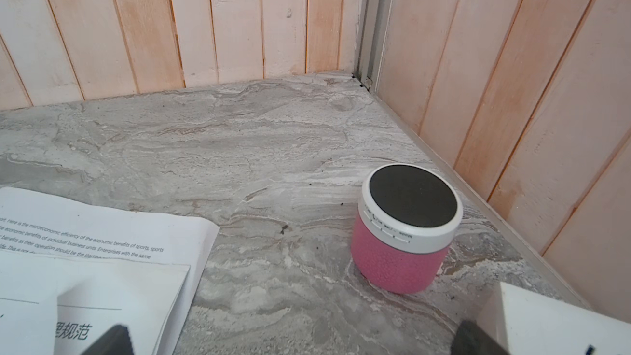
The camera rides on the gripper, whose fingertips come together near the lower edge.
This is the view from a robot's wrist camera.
Question: If we only count the gripper's forward direction, how far is the pink cover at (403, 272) from the fingertips?
[A] 87 mm
[B] 173 mm
[C] 123 mm
[D] 62 mm
Answer: [A] 87 mm

Question: Would you say the pink cover is left or right of the gripper?
[A] right
[B] left
Answer: [A] right

